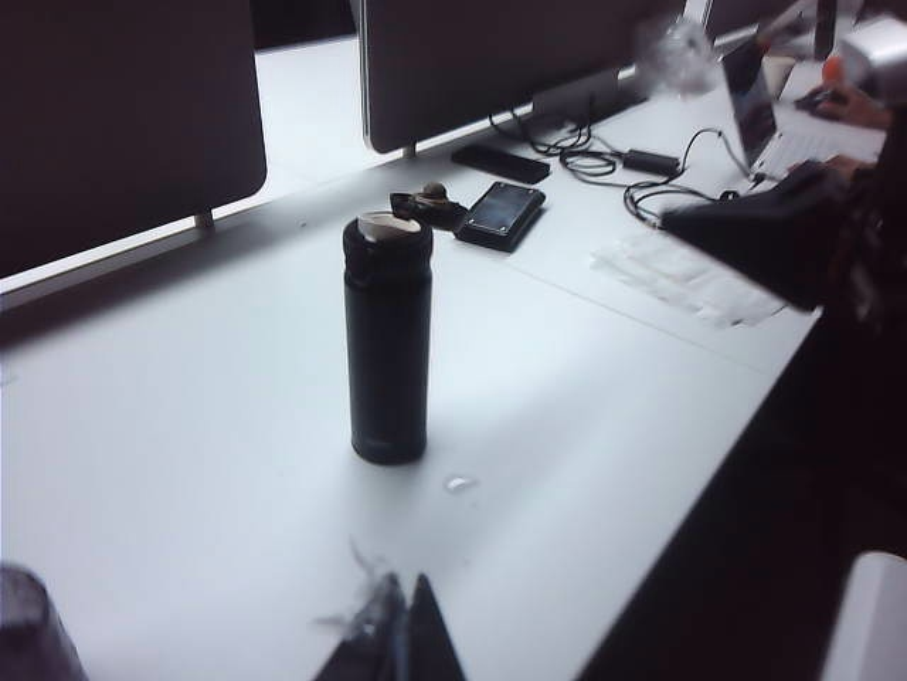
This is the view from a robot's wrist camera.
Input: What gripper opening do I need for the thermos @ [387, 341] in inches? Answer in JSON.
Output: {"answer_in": 2.4}
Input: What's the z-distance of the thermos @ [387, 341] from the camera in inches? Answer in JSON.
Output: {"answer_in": 17.7}
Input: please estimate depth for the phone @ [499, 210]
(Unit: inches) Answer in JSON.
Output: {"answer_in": 34.6}
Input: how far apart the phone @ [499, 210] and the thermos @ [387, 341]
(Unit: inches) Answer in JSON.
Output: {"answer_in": 18.7}
